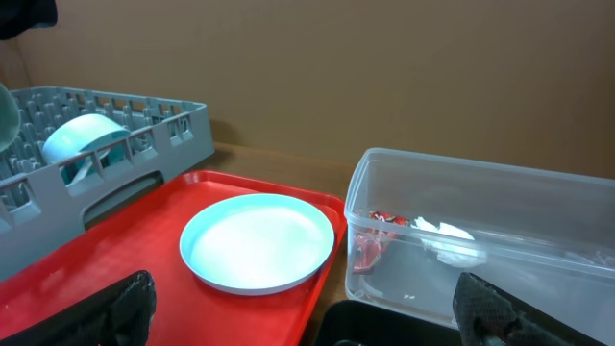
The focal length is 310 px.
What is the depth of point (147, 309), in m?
0.091
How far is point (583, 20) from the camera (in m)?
0.436
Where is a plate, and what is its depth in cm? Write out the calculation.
Pixel: (257, 240)
Endpoints: (180, 244), (332, 244)
Size in the image = 332 - 180 = 152 px
Actual size ≈ 18.1 cm
Distance = focal length × actual size / size in the image = 310 × 18.1 / 152 = 36.9 cm
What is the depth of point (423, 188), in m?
0.417
